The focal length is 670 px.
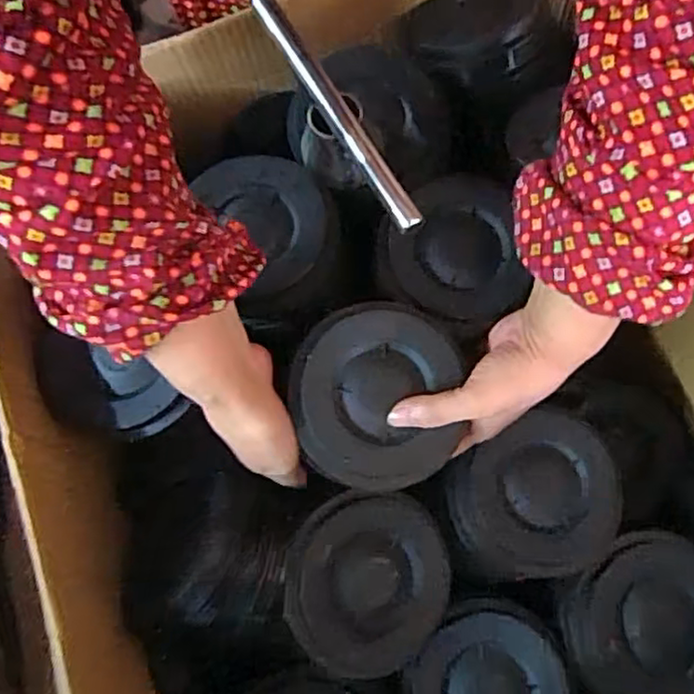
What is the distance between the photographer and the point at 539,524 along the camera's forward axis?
0.49m

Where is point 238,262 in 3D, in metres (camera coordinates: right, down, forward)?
(-0.065, -0.051, 0.401)

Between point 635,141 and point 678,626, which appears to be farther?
point 678,626

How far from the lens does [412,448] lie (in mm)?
444

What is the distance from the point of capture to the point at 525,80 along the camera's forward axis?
20.50 inches

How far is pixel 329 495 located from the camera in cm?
48.7

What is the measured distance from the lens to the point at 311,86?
0.44 meters

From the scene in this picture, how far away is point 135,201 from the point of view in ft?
1.10

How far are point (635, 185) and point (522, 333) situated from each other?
0.419 ft

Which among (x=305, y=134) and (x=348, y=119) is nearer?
(x=348, y=119)

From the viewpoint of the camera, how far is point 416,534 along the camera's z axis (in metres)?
0.50

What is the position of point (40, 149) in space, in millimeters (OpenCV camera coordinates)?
(-136, -88, 300)

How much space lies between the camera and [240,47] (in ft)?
1.77

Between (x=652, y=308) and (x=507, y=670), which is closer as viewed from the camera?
(x=652, y=308)

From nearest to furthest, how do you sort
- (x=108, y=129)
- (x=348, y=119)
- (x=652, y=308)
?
1. (x=108, y=129)
2. (x=652, y=308)
3. (x=348, y=119)

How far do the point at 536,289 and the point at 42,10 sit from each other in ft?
1.03

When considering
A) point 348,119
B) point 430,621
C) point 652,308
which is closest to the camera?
point 652,308

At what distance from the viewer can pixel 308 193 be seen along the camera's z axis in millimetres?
491

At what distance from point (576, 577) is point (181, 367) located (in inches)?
12.65

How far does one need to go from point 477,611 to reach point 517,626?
0.03 meters

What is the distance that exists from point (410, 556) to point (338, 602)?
0.205 ft

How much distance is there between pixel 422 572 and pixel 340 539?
6.7cm

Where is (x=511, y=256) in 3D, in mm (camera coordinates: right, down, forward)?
(121, -67, 480)
